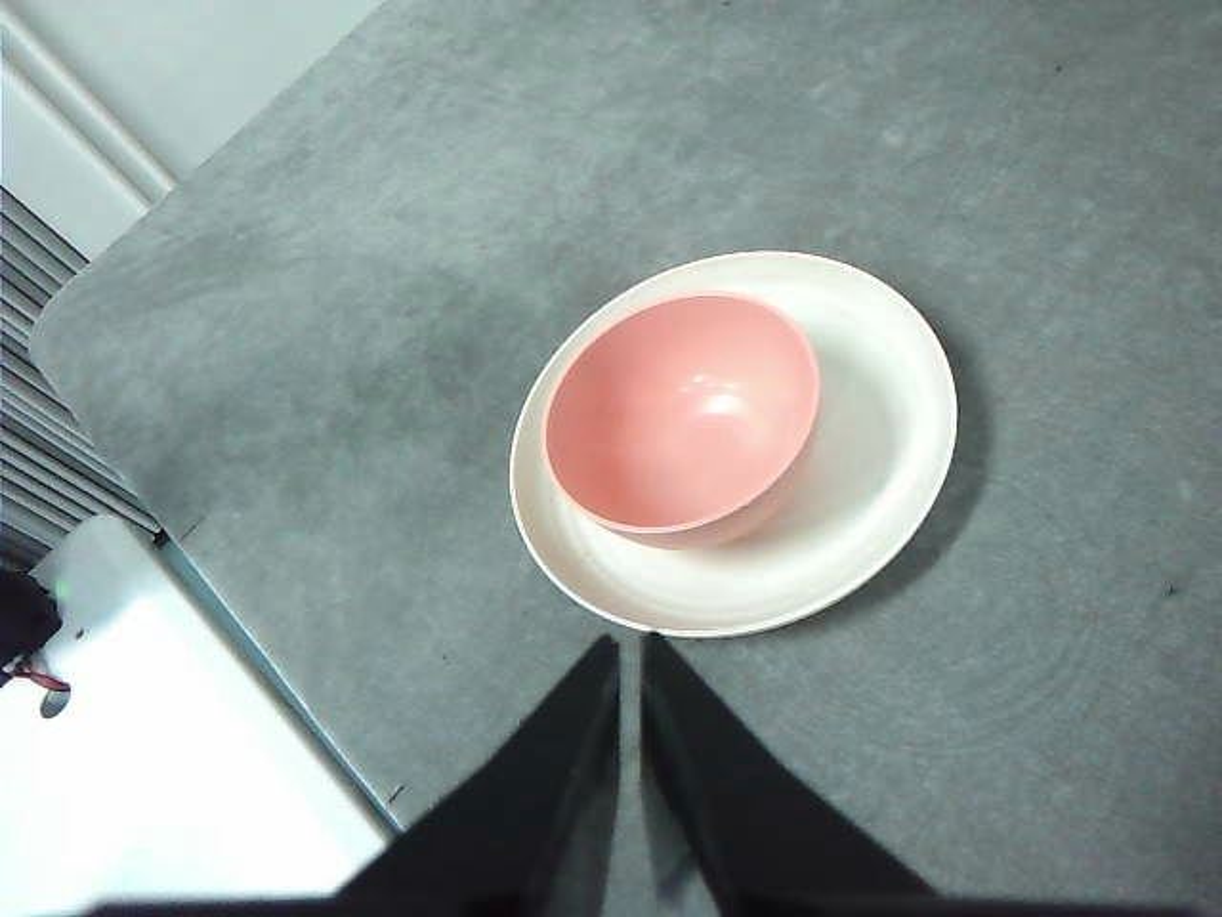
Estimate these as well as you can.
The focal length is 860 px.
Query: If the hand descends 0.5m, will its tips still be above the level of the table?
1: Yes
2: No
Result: 2
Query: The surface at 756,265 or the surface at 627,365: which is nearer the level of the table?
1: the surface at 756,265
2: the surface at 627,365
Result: 1
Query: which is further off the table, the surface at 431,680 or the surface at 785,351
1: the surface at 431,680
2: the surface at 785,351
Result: 2
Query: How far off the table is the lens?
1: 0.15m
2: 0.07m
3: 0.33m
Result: 3
